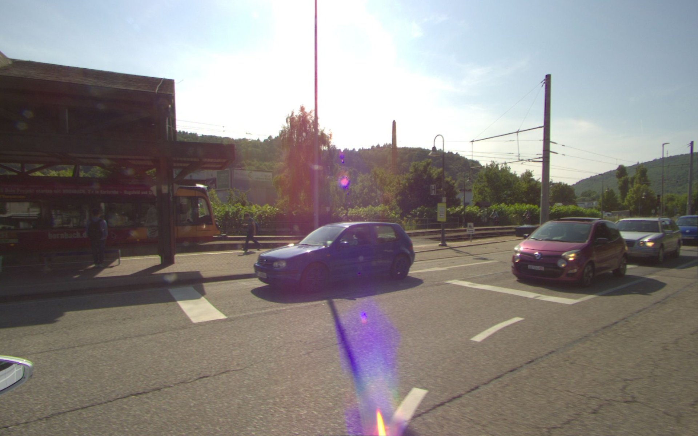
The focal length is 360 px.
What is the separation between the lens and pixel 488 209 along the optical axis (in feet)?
141

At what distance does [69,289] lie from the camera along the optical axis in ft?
24.2

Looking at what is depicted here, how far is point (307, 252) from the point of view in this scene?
7429 millimetres

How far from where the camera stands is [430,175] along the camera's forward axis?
40.2 meters

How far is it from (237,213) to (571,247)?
75.3 ft

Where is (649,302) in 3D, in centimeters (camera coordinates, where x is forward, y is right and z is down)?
(655, 550, 138)

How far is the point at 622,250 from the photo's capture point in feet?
29.5

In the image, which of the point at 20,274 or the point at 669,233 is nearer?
the point at 20,274

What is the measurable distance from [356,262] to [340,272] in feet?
1.48

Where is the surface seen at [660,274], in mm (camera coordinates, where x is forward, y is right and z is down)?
(9799, 8540, 1323)

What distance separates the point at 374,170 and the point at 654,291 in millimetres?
49011

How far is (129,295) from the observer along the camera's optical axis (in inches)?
289

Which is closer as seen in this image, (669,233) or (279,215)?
(669,233)

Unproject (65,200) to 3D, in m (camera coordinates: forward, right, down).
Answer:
(16.46, -13.10, -1.06)

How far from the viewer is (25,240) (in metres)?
15.9

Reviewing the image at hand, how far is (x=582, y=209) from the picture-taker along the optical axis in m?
54.1

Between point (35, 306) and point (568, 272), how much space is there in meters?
10.4

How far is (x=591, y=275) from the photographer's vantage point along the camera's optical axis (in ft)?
25.9

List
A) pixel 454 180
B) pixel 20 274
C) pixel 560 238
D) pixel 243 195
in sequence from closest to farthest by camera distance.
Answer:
pixel 560 238 → pixel 20 274 → pixel 454 180 → pixel 243 195

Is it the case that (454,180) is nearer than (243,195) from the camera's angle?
Yes

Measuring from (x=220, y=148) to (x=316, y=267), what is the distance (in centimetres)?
532

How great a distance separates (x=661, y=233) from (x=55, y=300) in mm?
17118

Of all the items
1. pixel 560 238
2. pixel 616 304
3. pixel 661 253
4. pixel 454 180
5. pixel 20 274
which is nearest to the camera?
pixel 616 304
